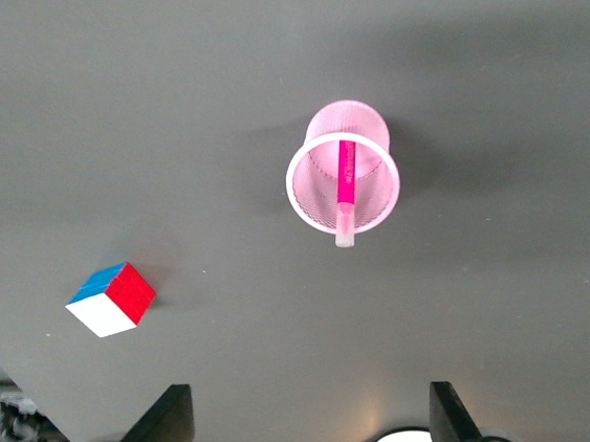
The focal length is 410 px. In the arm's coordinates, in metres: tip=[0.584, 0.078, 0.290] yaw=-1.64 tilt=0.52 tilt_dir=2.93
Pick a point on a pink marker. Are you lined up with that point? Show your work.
Pink marker: pixel (345, 193)
Where the gripper would land: (345, 182)
Offset right in the image ≈ 0.000 m
Offset up in the image ≈ -0.007 m
Image right, in the arm's axes = (cos(yaw), sin(yaw)) = (cos(-1.64), sin(-1.64)) = (-0.069, -0.998)
Image up, in the arm's axes = (-sin(yaw), cos(yaw)) = (0.998, -0.069)
Move = offset right × image right + offset up × image up = 0.000 × (-0.069, -0.998) + (-0.007) × (0.998, -0.069) = (-0.007, 0.000) m
Target = tip + move = (0.584, 0.078) + (-0.007, 0.000) = (0.577, 0.078) m
Distance to move = √((-0.007)² + 0.000²) = 0.007 m
Lined up (within 0.02 m)? 0.007 < 0.02, so yes
